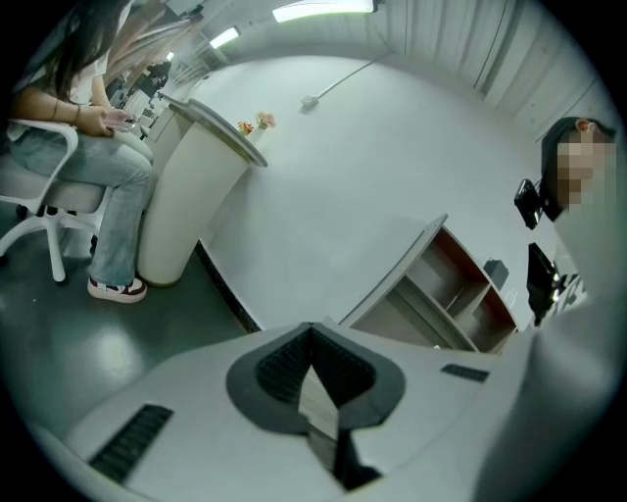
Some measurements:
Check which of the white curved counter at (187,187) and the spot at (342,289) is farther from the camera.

spot at (342,289)

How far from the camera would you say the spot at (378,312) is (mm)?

566

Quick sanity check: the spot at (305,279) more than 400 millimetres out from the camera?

Yep.

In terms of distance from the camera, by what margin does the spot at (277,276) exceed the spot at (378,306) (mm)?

144

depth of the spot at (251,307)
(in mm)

741

